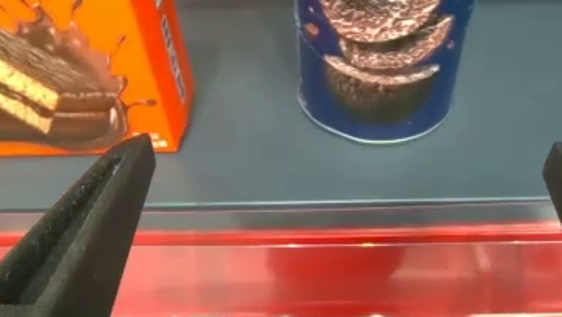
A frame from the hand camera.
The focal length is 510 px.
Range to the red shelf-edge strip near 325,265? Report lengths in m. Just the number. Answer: 0.187
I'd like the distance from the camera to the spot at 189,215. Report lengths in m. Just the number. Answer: 0.193
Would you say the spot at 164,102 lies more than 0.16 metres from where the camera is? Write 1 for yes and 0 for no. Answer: 1
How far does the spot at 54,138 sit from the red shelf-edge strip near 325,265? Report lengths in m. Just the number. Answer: 0.120
